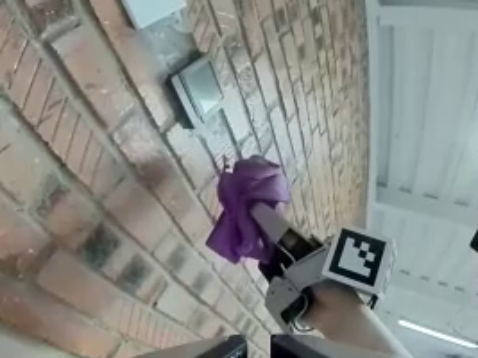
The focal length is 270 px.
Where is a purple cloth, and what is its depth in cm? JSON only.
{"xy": [256, 178], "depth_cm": 37.3}
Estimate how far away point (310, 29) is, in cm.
64.4
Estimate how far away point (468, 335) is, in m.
2.906
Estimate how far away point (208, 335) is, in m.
0.558
